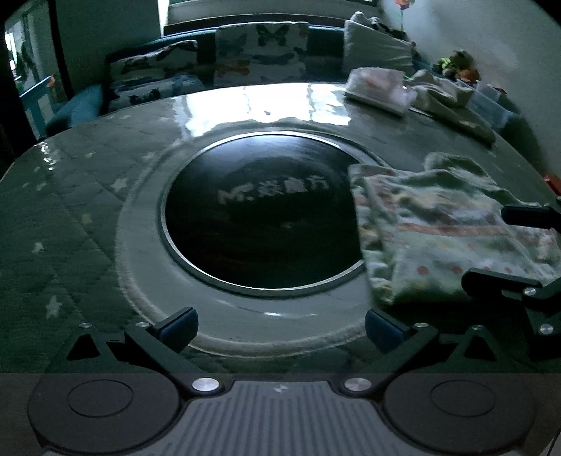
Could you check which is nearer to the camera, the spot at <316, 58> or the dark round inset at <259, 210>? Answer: the dark round inset at <259, 210>
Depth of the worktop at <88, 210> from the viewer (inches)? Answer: 9.2 inches
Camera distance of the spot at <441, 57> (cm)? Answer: 135.2 centimeters
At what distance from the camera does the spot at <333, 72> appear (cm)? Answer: 152.5 centimeters
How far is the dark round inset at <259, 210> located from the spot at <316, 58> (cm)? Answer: 177.8 centimeters
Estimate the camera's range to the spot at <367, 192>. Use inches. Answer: 9.4 inches
